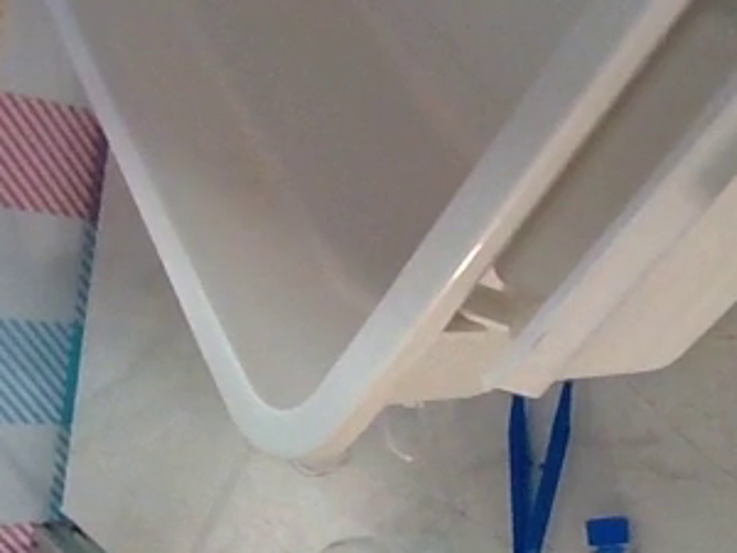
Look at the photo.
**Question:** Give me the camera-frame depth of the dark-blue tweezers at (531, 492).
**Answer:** 39.7 cm

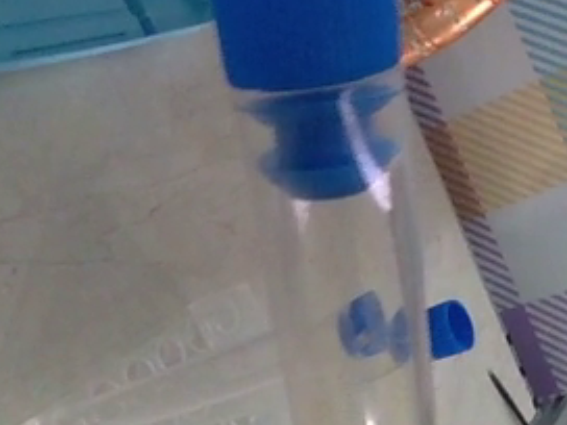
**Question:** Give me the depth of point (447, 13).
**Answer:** 53.0 cm

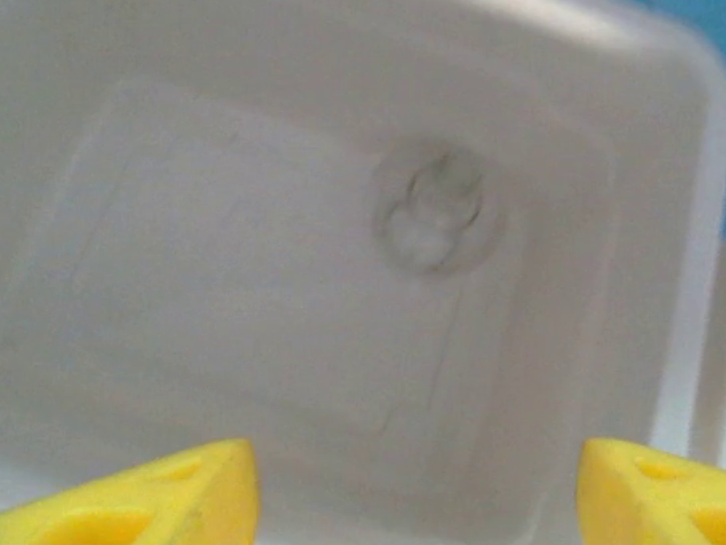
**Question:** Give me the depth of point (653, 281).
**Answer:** 22.9 cm

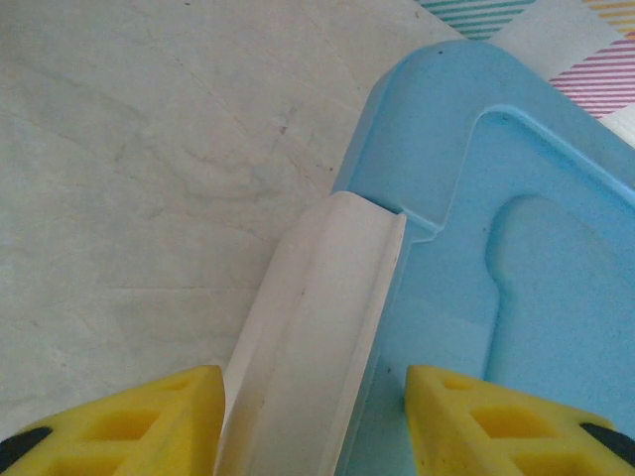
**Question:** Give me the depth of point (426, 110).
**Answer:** 11.7 cm

